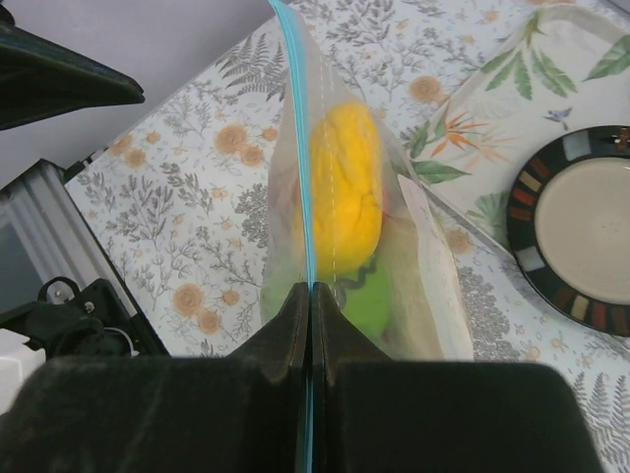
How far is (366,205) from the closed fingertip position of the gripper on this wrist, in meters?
0.064

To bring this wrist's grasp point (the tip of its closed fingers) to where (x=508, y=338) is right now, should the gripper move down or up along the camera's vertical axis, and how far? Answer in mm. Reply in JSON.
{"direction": "down", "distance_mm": 86}

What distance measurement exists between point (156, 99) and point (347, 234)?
1.703 ft

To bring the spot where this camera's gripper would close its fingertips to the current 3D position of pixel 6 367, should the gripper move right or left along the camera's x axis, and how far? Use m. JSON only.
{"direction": "left", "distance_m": 0.245}

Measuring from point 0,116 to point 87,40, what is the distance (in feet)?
1.273

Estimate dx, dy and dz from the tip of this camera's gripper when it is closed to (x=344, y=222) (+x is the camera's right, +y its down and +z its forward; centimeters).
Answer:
(1.5, -2.8, 3.9)

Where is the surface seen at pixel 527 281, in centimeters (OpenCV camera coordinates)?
(21.7, 4.2, 39.3)

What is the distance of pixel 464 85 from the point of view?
473mm

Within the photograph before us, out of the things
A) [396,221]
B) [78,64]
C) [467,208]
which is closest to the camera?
[78,64]

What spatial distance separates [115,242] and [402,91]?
1.409ft

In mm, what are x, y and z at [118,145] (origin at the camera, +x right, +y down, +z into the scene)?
(-284, -138, 554)

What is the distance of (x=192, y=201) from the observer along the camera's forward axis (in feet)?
1.681

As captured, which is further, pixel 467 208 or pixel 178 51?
pixel 178 51

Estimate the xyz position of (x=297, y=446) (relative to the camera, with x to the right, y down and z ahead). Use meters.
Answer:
(-0.003, 0.036, 0.066)

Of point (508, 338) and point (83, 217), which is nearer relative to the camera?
point (508, 338)

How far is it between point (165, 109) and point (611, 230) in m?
0.580

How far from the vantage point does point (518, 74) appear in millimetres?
479

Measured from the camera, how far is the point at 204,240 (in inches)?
19.52

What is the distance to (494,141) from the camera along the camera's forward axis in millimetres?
462

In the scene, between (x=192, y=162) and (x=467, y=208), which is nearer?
(x=467, y=208)

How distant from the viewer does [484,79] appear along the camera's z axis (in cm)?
48.4

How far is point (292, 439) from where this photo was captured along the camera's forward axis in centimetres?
6.1

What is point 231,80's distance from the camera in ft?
1.803

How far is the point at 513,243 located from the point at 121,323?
467 millimetres

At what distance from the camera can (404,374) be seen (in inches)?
1.29

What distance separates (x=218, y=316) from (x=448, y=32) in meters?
0.477

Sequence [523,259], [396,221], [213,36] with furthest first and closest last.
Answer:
[213,36] > [523,259] > [396,221]
